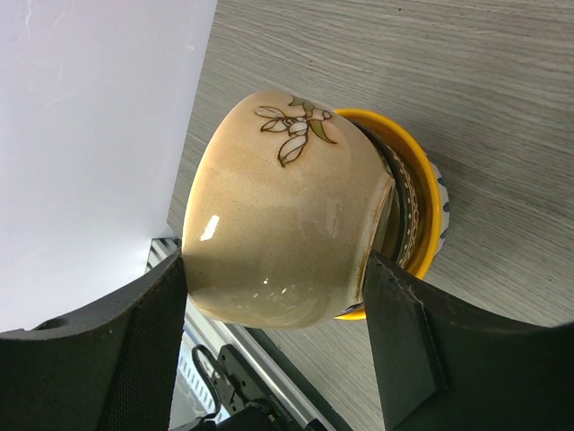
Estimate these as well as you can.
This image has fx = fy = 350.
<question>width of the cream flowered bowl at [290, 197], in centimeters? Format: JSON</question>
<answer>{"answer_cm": 7.1}</answer>
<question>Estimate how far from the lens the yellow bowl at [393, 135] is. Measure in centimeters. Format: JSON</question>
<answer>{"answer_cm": 18.7}</answer>
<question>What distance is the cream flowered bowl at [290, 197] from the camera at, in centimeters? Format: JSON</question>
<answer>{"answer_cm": 12.3}</answer>
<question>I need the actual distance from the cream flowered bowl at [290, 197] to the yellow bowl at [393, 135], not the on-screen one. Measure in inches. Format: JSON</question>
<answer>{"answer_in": 3.6}</answer>
